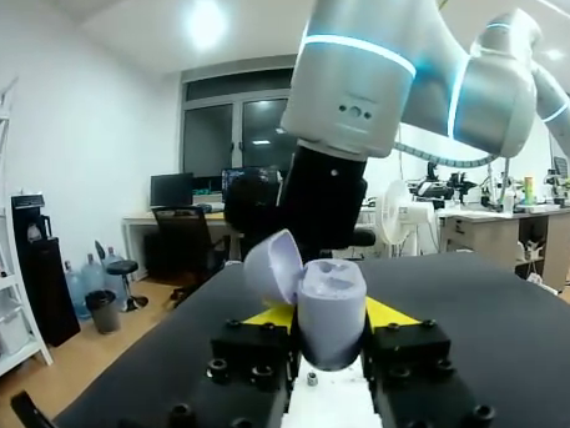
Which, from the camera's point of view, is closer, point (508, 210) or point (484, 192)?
point (508, 210)

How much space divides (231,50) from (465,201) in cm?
289.8

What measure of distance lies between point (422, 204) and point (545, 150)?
10.143 feet

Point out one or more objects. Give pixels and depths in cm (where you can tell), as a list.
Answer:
- desk [136, 221]: 232.5 cm
- white wall [70, 119]
- black office chair [187, 238]: 183.5 cm

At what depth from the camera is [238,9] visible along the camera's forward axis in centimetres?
173.0

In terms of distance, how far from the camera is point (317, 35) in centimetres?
15.6

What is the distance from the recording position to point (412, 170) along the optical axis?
2.586m

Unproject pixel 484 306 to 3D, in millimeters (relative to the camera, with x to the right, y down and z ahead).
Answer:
(310, 156, 311)

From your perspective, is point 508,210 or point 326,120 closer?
point 326,120

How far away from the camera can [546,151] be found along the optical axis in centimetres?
211.5

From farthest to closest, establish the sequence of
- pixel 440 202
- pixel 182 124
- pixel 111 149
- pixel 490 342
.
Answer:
pixel 182 124 → pixel 111 149 → pixel 440 202 → pixel 490 342

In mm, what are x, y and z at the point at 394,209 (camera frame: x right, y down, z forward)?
(512, -21, 1157)

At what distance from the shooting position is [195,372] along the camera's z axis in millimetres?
255

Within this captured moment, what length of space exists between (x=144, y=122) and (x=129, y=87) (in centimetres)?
47.1

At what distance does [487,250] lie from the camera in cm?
116.3

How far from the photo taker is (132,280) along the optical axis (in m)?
2.488

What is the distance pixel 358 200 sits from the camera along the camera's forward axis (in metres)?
0.207

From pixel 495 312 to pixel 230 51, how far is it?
3.108m
